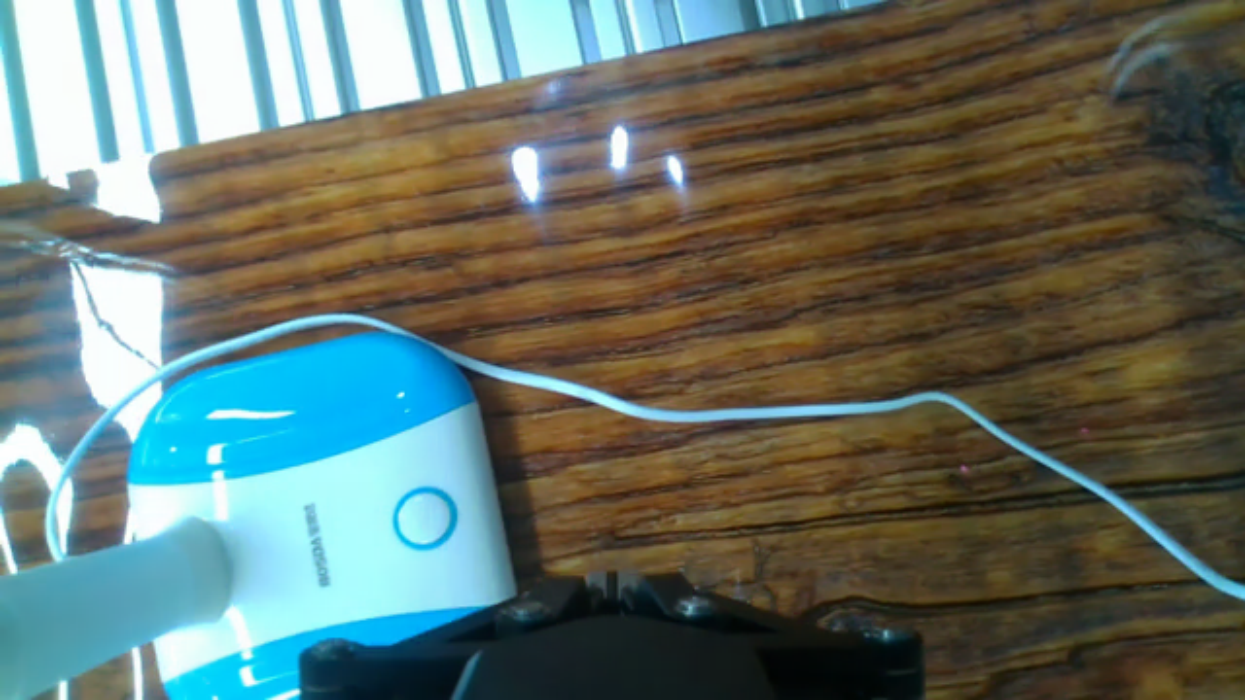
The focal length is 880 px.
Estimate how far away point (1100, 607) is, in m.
0.388
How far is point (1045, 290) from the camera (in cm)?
40.1
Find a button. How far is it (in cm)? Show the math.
Pixel: (425, 516)
Edges: (395, 519), (456, 519)
Apparent span = 456 - 395 = 61 px
True span ~ 2.5 cm
Depth = focal length * true span / apparent span = 880 * 2.5 / 61 = 36.1 cm
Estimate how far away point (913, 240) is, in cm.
40.6
